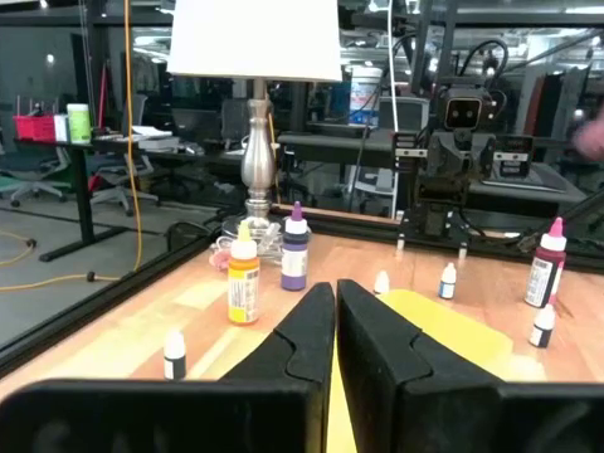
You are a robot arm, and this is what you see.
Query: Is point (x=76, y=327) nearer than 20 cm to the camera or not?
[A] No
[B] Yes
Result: A
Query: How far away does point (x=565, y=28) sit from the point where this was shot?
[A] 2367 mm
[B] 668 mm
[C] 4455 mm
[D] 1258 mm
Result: A
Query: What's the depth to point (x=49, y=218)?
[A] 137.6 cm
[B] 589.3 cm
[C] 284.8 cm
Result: C
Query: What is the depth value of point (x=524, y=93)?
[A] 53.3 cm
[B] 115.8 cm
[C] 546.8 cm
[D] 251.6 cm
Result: D
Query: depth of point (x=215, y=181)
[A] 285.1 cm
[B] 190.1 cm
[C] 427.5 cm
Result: A
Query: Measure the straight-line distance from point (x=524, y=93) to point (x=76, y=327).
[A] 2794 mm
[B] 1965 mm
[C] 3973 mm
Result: A
